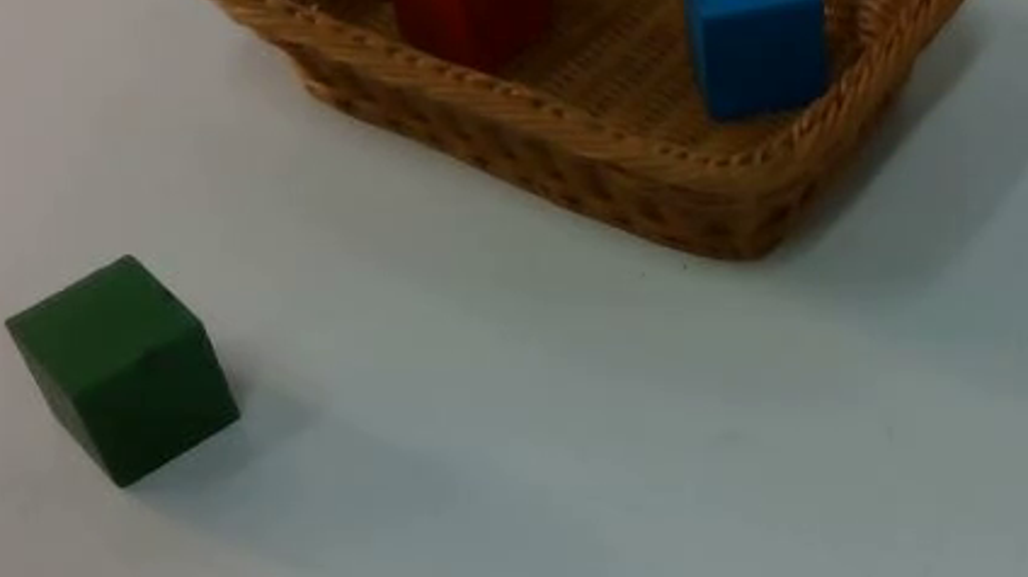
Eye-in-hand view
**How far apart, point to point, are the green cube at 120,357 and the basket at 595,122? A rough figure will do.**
183 millimeters.

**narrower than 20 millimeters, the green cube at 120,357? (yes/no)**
No.

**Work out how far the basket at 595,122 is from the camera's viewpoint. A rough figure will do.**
536 millimeters.

